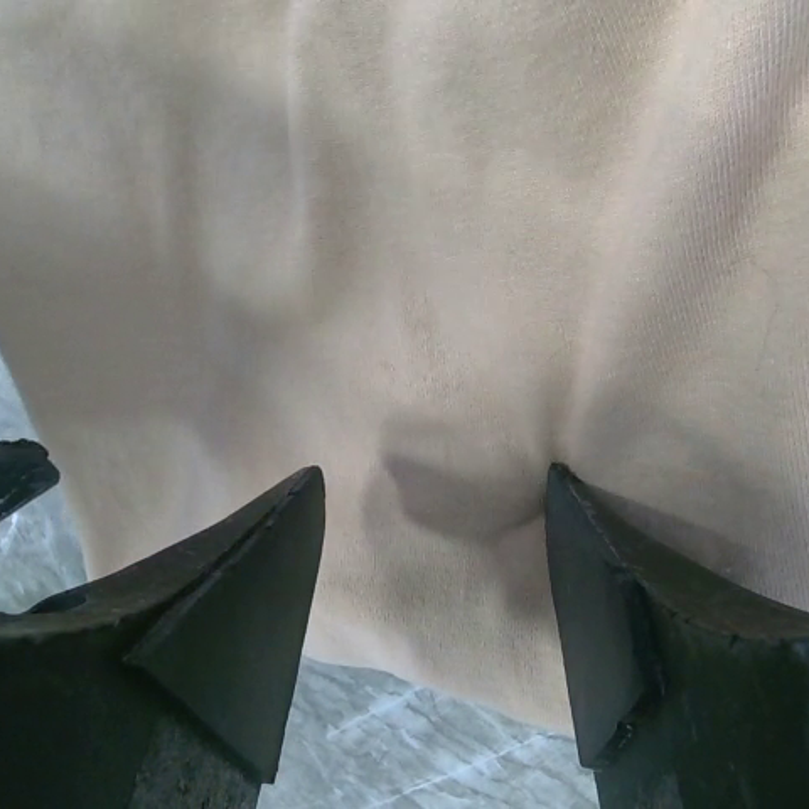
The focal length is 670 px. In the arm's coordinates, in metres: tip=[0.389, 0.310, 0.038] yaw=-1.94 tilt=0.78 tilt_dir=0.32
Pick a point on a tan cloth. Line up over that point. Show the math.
Tan cloth: at (422, 248)
Going straight down, the gripper lands at: (452, 471)
Error right in the image ≈ -0.007 m
Error up in the image ≈ 0.051 m
Image right, in the arm's axes = (cos(yaw), sin(yaw)) = (cos(-1.94), sin(-1.94)) = (-0.361, -0.933)
Image up, in the arm's axes = (-sin(yaw), cos(yaw)) = (0.933, -0.361)
Move = error right × image right + error up × image up = -0.007 × (-0.361, -0.933) + 0.051 × (0.933, -0.361) = (0.050, -0.012) m
Target = tip + move = (0.389, 0.310) + (0.050, -0.012) = (0.439, 0.298) m
Length of the move = √(0.050² + (-0.012)²) = 0.051 m
Lined up already (within 0.02 m)? 0.051 ≥ 0.02, so no
